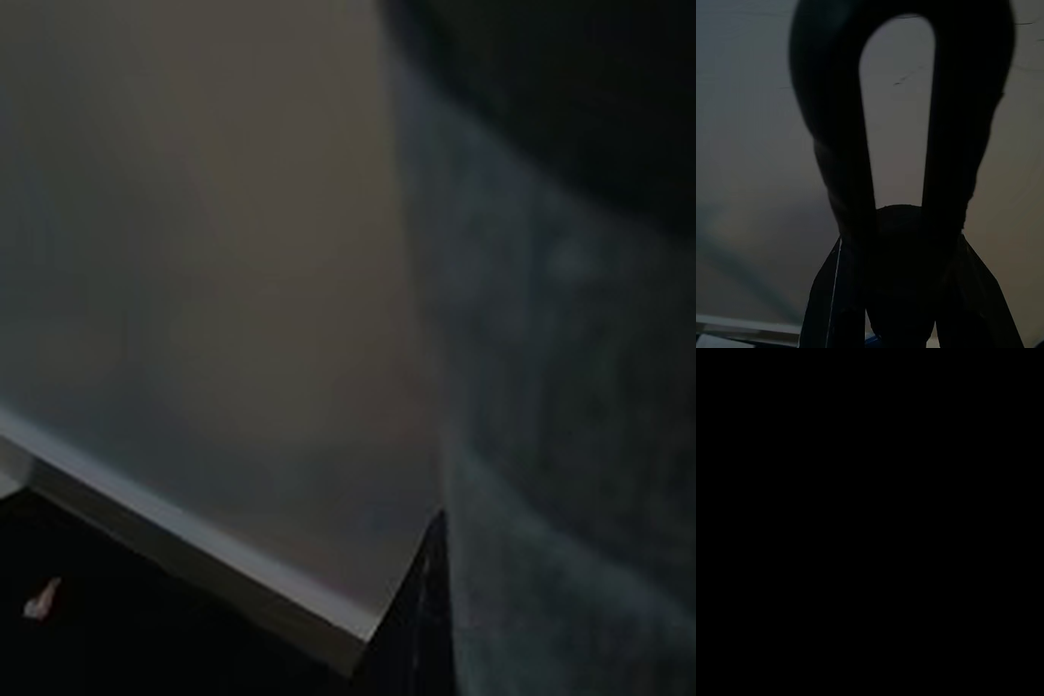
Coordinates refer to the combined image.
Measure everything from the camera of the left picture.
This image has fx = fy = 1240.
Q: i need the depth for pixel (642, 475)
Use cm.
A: ~4.6 centimetres
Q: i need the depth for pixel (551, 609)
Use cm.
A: ~5.3 centimetres
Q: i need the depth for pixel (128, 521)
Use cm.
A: ~80.6 centimetres
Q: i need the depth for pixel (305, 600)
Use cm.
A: ~73.6 centimetres
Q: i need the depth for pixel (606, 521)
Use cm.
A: ~4.8 centimetres
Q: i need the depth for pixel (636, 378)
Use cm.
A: ~4.5 centimetres
